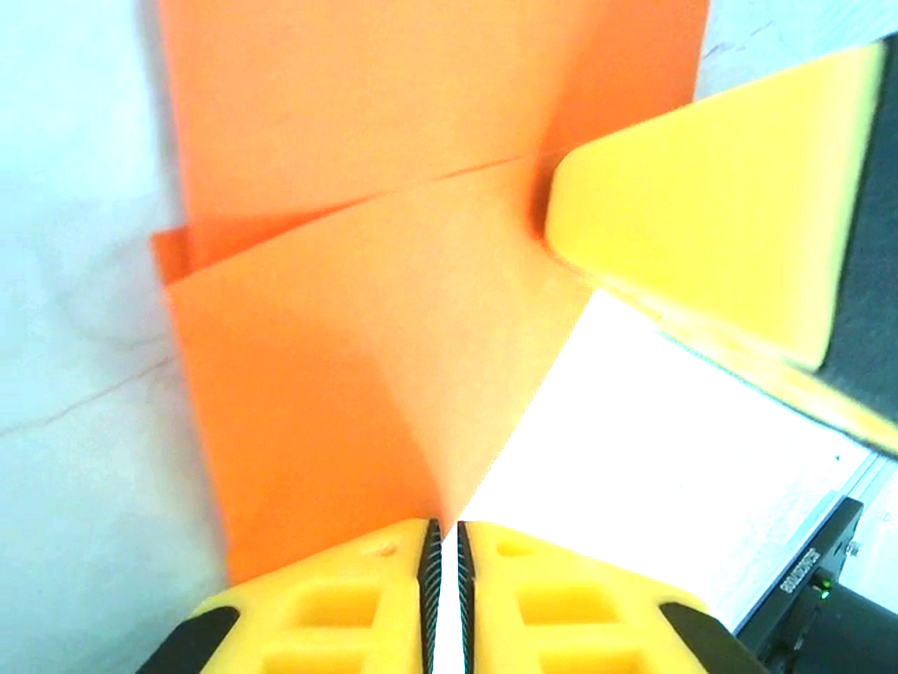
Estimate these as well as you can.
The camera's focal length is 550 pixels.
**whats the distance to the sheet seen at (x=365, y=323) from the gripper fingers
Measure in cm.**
4.4 cm

